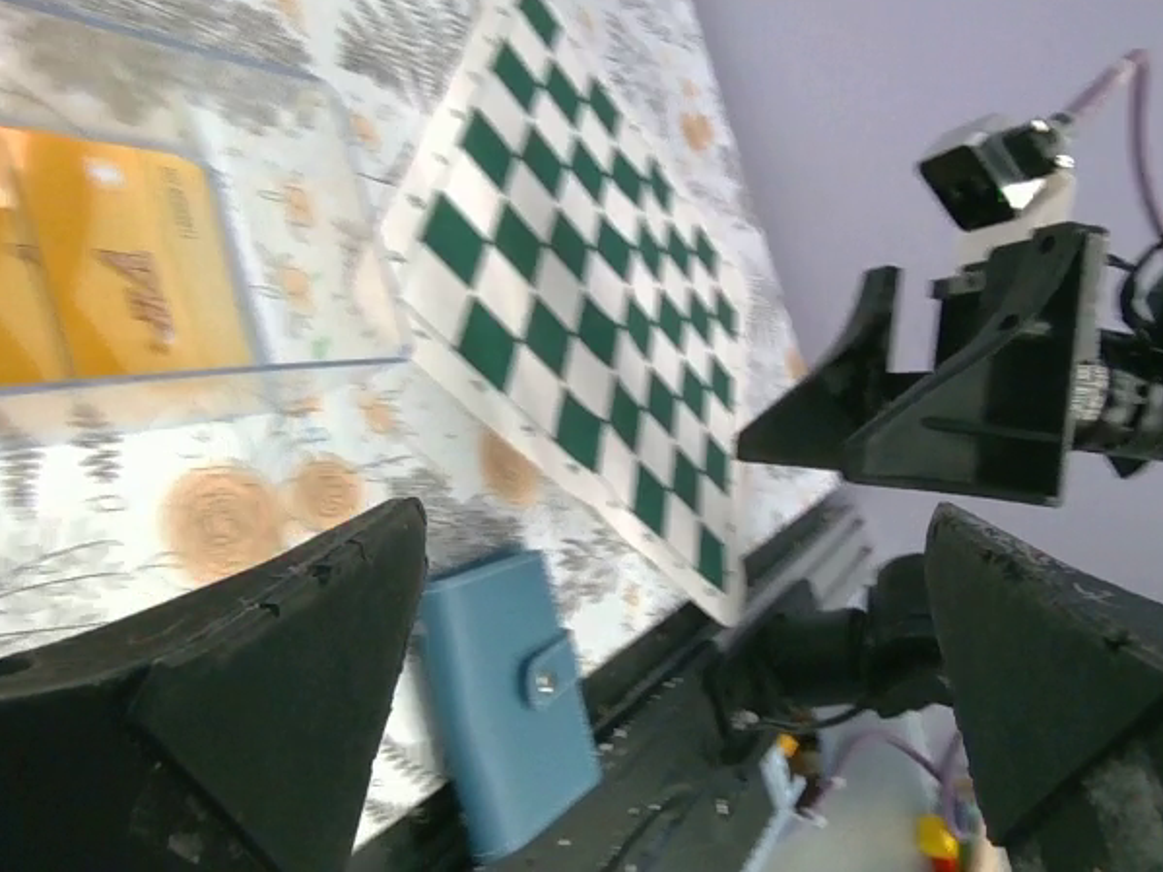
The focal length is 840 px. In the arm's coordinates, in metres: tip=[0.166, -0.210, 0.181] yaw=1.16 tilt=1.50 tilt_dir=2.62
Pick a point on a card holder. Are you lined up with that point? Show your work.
Card holder: pixel (501, 659)
Going straight down, the gripper lands at: (129, 658)
Gap right in the picture ≈ 0.129 m
Gap up in the picture ≈ 0.030 m
Picture right, in the arm's axes = (cos(yaw), sin(yaw)) = (cos(1.16), sin(1.16)) = (0.399, 0.917)
Picture up, in the arm's axes = (-sin(yaw), cos(yaw)) = (-0.917, 0.399)
Move = gap right × picture right + gap up × picture up = 0.129 × (0.399, 0.917) + 0.030 × (-0.917, 0.399) = (0.024, 0.130) m
Goal = tip + move = (0.166, -0.210) + (0.024, 0.130) = (0.190, -0.080) m
Distance to move = √(0.024² + 0.130²) = 0.132 m
Lined up (within 0.02 m)? 0.132 ≥ 0.02, so no
